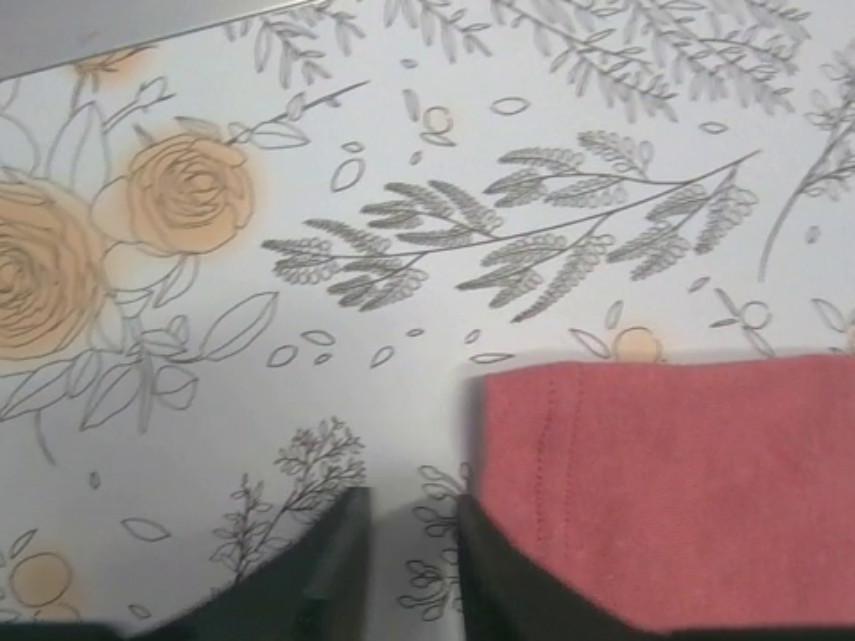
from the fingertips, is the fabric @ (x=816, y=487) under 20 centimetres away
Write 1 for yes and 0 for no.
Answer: 1
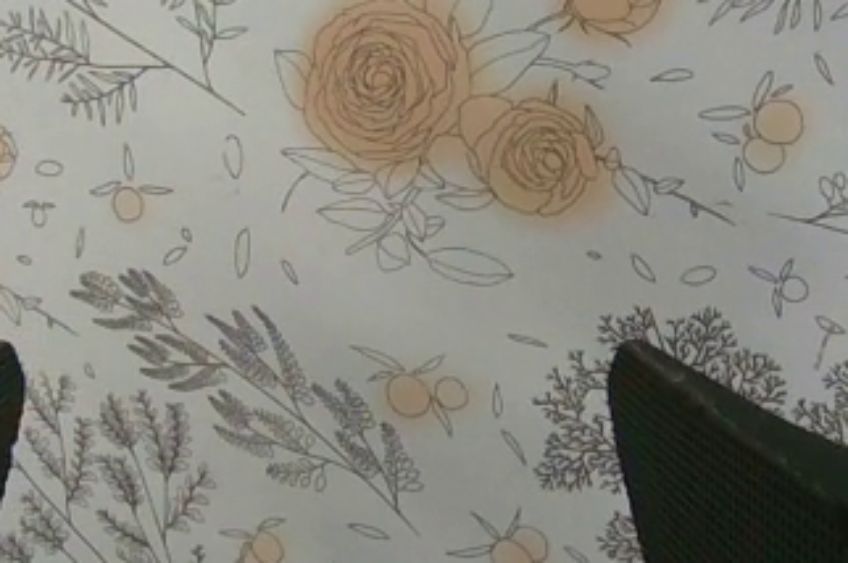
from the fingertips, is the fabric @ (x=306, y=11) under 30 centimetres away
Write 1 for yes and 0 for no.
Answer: 1
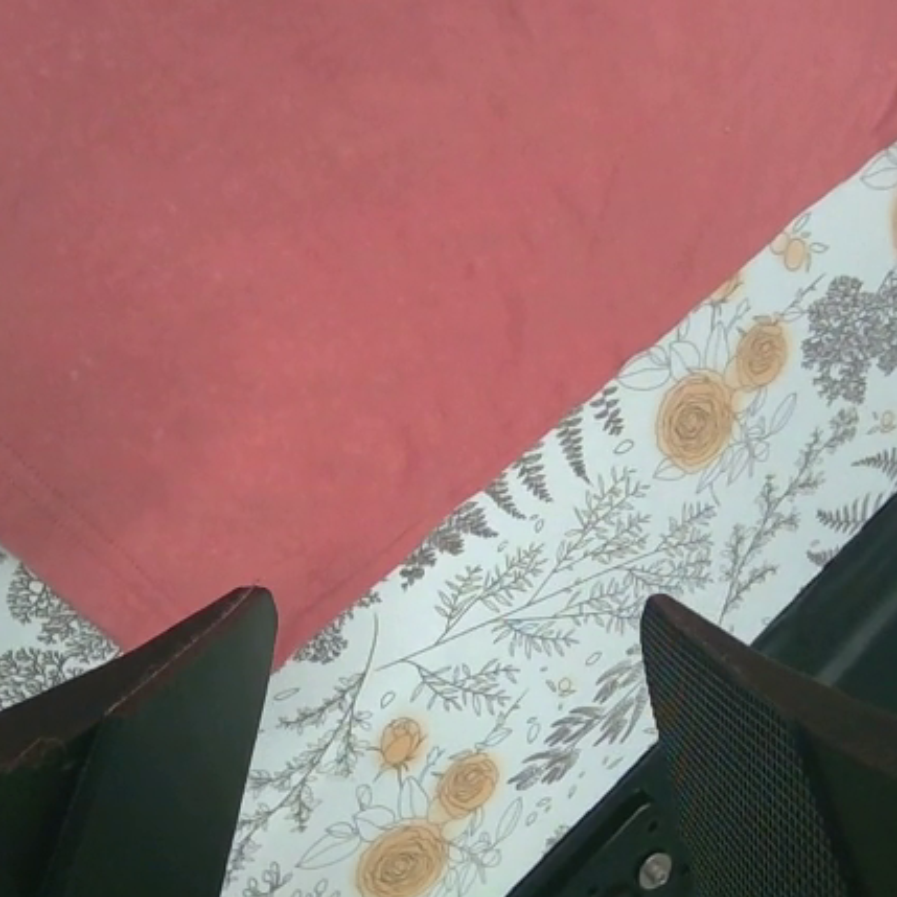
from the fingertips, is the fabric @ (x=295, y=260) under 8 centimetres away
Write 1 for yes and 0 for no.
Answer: 0
